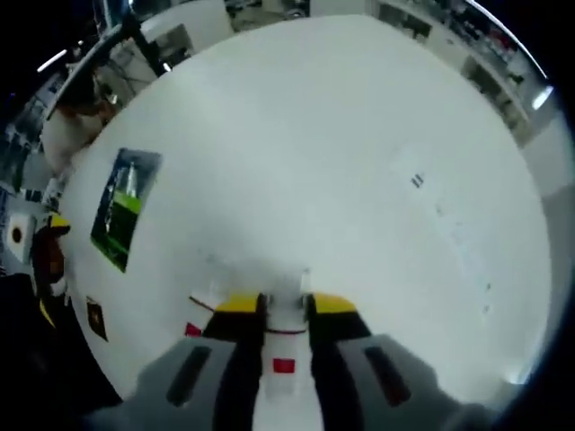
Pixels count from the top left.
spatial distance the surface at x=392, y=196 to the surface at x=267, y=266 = 14 cm
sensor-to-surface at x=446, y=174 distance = 17 cm
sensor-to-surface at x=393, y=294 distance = 15 cm
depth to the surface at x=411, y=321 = 14 cm
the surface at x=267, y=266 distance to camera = 16 cm
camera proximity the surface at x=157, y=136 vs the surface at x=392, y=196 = the surface at x=392, y=196
